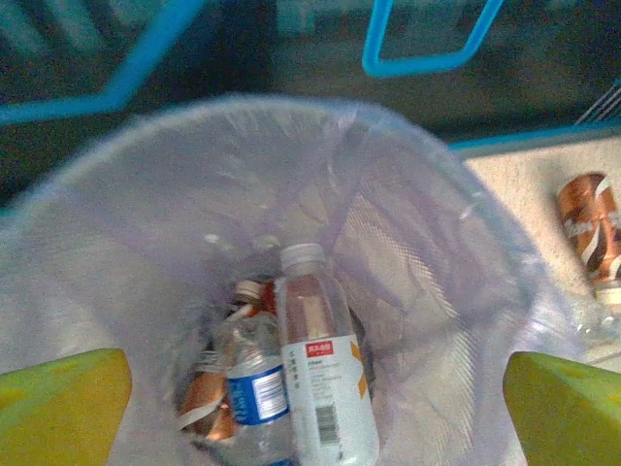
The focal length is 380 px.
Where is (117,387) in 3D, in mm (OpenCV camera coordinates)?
(-46, 37, 89)

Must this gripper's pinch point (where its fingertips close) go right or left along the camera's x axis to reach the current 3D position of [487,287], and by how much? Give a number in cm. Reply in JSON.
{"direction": "right", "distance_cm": 8.5}

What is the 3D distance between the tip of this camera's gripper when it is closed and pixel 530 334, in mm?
109

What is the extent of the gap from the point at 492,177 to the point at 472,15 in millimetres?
242

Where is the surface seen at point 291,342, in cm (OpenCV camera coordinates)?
(-1.6, 9.1, 31.3)

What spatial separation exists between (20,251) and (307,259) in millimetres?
217

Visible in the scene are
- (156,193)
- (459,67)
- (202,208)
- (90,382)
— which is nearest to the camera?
(90,382)

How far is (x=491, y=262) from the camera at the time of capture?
0.576 ft

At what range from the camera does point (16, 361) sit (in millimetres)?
164

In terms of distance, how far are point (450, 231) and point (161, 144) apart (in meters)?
0.16

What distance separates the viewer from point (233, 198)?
0.26 m

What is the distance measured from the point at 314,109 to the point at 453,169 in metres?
0.08

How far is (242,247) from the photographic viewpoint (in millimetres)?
330

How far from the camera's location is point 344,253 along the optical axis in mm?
321

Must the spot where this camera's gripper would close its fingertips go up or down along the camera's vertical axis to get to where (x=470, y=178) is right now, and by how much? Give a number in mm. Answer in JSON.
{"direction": "up", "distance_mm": 61}

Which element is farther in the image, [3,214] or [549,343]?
[3,214]

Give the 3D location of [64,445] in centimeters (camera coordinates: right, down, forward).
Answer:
(-4.7, 4.0, 7.1)

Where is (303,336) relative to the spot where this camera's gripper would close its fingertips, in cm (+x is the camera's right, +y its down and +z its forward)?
(-0.7, 5.1, 21.7)

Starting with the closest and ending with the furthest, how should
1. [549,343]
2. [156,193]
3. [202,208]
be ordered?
[549,343], [156,193], [202,208]

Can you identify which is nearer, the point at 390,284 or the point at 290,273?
the point at 390,284

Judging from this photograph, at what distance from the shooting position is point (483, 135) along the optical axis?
0.57 m

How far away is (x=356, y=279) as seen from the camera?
0.34 m

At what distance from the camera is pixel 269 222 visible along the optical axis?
0.30 metres

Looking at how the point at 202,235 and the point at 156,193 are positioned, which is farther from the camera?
the point at 202,235

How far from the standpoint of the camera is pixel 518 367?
0.287 feet

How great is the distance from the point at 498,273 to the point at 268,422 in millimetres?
235

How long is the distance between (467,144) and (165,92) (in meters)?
0.42
